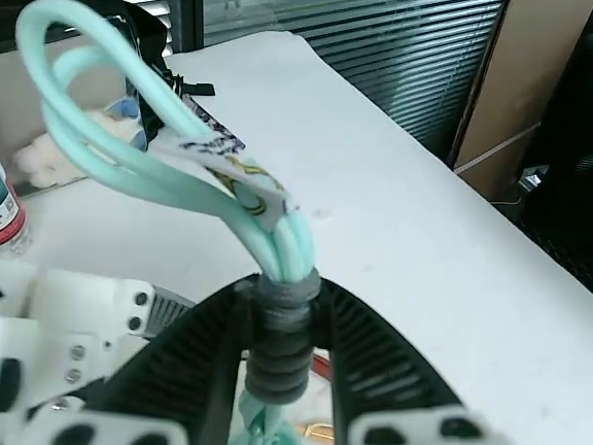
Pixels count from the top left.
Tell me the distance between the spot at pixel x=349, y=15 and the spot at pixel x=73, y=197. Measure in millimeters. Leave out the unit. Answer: 597
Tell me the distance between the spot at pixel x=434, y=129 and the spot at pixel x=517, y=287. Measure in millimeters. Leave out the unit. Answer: 854
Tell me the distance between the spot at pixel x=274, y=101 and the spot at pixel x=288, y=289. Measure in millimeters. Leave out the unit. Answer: 564
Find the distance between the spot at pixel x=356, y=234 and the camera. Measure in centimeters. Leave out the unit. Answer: 52.3
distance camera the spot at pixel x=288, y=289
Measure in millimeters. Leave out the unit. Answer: 125
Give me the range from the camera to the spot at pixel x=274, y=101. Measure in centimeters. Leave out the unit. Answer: 65.6
